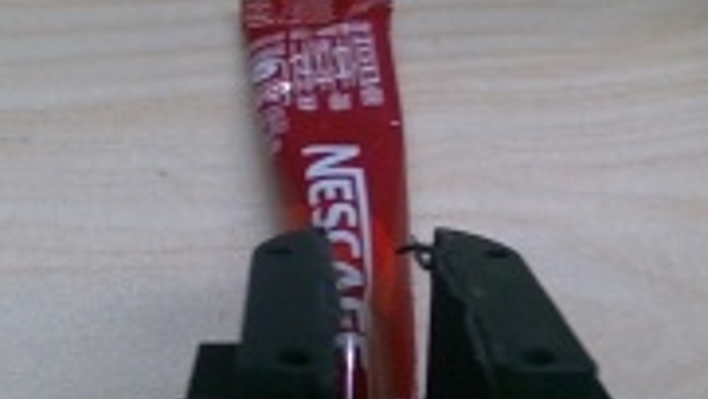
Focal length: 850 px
The real-world distance between the surface at [467, 381] and the surface at [651, 170] is approximately 8.7 cm.
The z-distance from the camera to the surface at [76, 64] is 14.8 cm.
Looking at the surface at [467, 381] and the surface at [467, 80], the one further back is the surface at [467, 80].
The distance between the lens and the surface at [60, 17] is 15.3 cm.
The camera's distance to the surface at [346, 5] comes out to 15.0 cm.
The distance between the lens and the surface at [651, 170] is 15.3 cm.
The surface at [569, 41] is at a depth of 16.8 cm.
